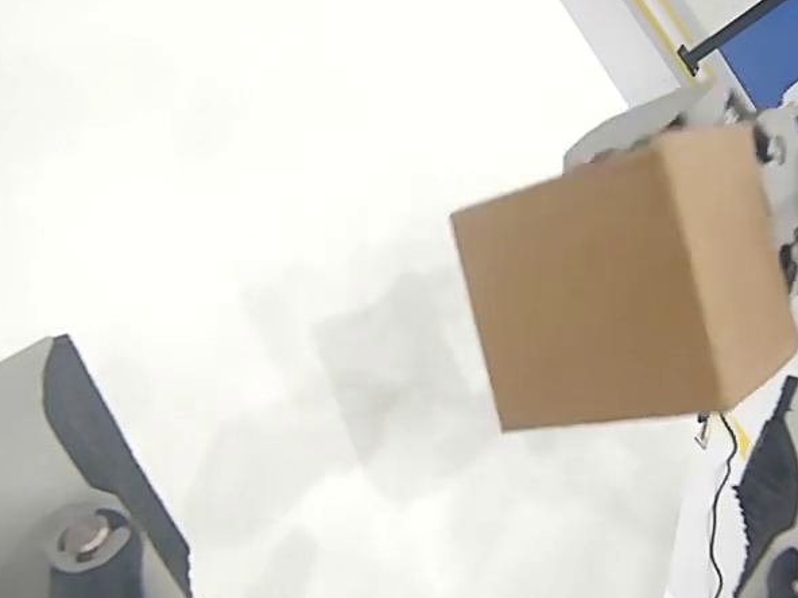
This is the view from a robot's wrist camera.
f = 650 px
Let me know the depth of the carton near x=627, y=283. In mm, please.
The carton near x=627, y=283 appears at a camera distance of 189 millimeters.
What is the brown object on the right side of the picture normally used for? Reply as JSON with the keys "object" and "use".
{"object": "cardboard box", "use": "holding, storing or shipping items"}
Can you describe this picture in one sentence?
A plain brown cardboard box is seen above a white surface with soft shadows on it, with grey and black gripper jaws at the lower corners and other equipment behind the box.
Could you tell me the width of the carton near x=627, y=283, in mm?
The carton near x=627, y=283 has a width of 106 millimeters.
